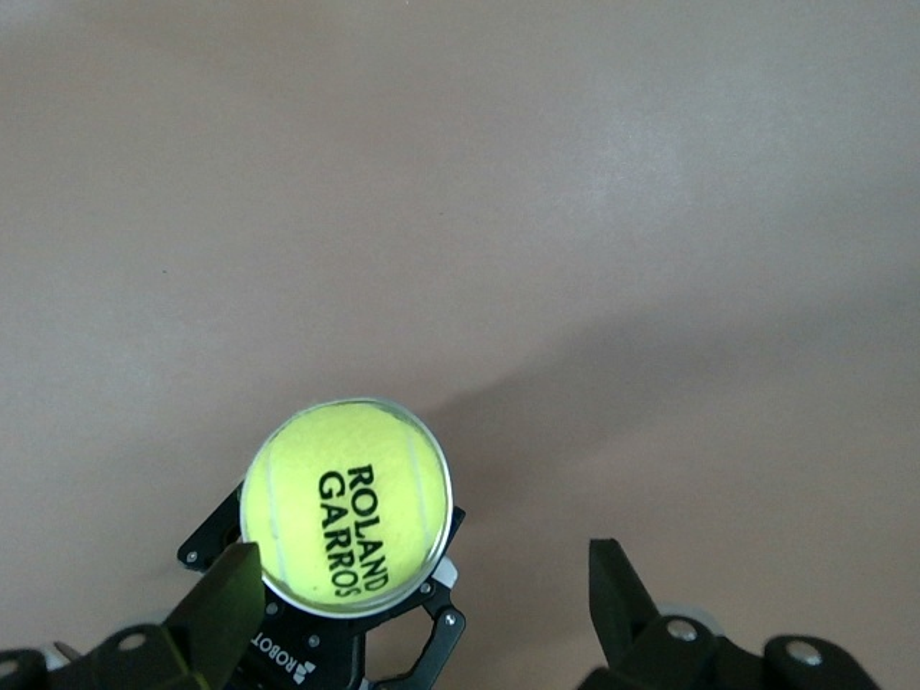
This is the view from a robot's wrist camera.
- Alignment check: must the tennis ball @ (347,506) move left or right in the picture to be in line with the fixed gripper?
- Right.
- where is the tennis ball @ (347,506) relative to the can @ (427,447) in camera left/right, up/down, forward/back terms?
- Left: 0.027 metres / down: 0.018 metres / back: 0.013 metres.
